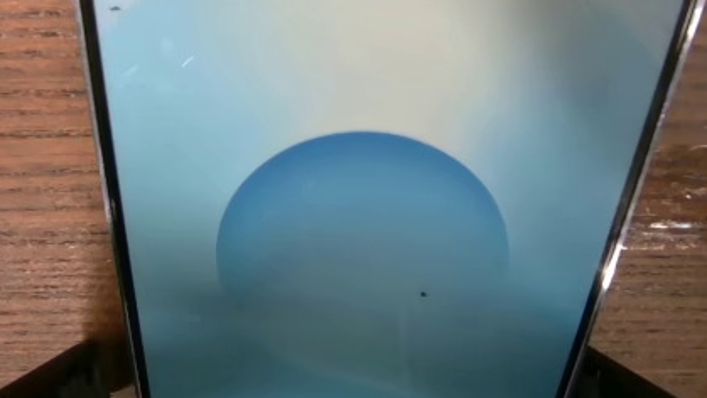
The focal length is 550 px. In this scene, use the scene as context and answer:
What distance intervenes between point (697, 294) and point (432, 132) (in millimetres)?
59

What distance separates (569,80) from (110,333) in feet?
0.271

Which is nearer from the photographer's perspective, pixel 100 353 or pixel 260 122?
pixel 260 122

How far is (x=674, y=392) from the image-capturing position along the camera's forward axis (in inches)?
4.07

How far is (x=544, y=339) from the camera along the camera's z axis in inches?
3.34

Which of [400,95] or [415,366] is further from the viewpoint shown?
[415,366]

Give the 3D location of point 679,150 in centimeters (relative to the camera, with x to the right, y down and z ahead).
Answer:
(4.7, -0.7, 8.0)

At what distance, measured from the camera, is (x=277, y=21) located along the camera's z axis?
0.061 meters

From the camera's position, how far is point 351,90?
65 millimetres

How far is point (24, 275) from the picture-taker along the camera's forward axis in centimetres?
8.8

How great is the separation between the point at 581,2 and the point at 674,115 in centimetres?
2.7

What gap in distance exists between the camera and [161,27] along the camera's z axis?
0.062m

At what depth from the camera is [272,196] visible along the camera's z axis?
72mm

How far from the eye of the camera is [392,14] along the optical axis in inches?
2.41

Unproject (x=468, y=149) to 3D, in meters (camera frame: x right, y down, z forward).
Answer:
(0.014, -0.006, 0.069)

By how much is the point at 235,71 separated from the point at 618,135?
48 mm

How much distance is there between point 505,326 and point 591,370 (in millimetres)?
17

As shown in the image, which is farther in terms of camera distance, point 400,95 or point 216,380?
point 216,380

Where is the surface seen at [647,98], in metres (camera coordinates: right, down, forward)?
(0.036, -0.012, 0.067)

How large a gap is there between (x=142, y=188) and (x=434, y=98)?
3.9 centimetres

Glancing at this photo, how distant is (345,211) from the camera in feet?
0.239
